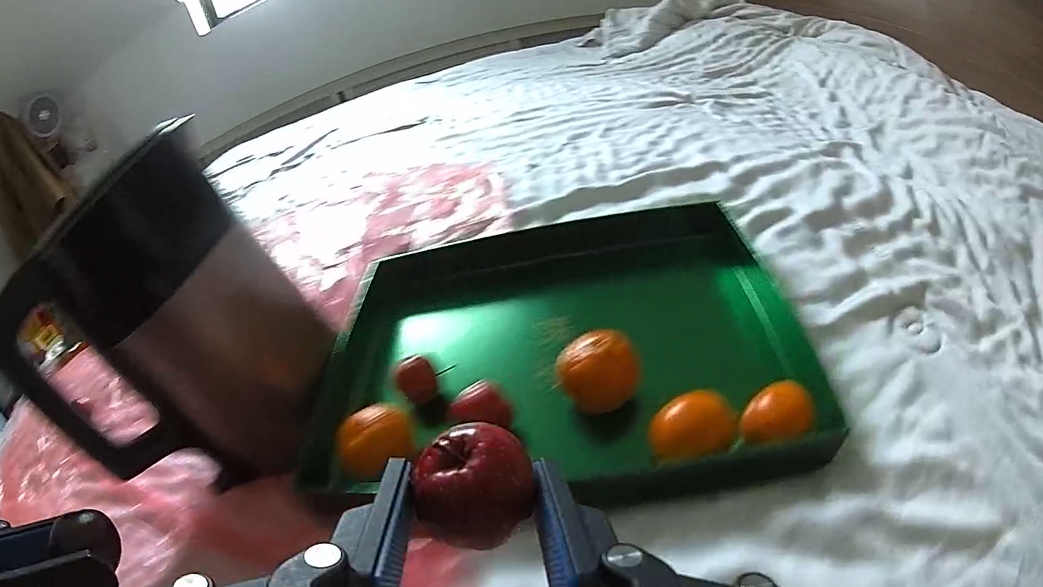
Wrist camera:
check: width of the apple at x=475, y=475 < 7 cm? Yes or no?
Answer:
yes
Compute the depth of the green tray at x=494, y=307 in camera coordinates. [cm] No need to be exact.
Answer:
34 cm
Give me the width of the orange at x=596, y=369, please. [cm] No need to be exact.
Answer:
4 cm
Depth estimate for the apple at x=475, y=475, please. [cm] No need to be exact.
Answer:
10 cm
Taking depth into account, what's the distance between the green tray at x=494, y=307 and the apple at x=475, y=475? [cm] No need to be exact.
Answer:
25 cm
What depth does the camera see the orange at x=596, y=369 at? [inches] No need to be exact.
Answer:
9 in
